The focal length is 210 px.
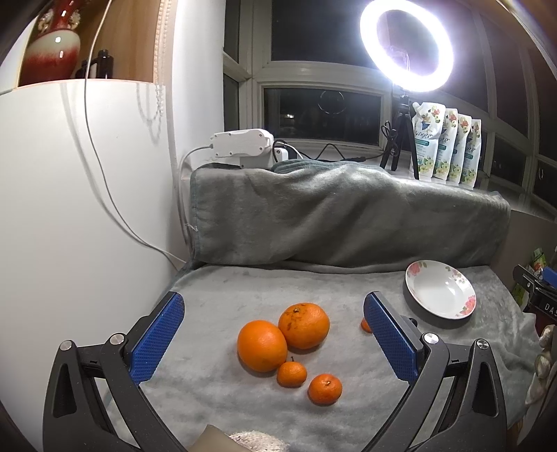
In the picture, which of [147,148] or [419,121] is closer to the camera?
[147,148]

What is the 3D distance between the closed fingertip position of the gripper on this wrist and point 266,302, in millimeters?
241

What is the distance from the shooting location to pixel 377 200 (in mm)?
361

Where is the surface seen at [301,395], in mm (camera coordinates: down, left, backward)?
(203, -34, -204)

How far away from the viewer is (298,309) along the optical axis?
282mm

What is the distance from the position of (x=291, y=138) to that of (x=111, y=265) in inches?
41.04

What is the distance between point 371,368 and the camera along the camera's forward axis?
0.230 m

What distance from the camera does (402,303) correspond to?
0.331m

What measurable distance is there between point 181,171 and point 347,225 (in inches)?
13.84

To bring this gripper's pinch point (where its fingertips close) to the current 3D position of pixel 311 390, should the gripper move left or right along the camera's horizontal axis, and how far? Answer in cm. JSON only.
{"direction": "right", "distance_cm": 4.4}

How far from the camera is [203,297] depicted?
1.182 feet

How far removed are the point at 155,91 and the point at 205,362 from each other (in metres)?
0.446

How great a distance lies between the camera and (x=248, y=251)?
0.426 meters

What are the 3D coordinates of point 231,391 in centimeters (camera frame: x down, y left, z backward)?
(20.1, 5.4, -20.8)

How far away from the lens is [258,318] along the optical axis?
0.324 m

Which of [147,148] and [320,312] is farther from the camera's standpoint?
[147,148]

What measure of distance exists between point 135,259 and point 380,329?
0.344m

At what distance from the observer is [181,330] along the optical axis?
0.957 ft

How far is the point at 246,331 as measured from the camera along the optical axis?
0.819 ft

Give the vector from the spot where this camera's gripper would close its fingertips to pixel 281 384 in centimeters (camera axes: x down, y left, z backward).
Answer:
(15.9, -0.9, -8.9)

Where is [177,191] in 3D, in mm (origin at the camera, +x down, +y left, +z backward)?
(-82, 201, -408)

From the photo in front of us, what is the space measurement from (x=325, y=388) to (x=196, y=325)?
0.217 metres

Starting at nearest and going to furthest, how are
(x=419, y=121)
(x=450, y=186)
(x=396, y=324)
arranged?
(x=396, y=324) → (x=450, y=186) → (x=419, y=121)

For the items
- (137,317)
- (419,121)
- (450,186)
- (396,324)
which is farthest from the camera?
(419,121)

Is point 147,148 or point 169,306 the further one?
point 147,148

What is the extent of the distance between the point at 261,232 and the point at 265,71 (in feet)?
3.021

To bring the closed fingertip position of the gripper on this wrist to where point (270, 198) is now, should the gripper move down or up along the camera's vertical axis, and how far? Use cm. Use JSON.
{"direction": "up", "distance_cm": 9.4}
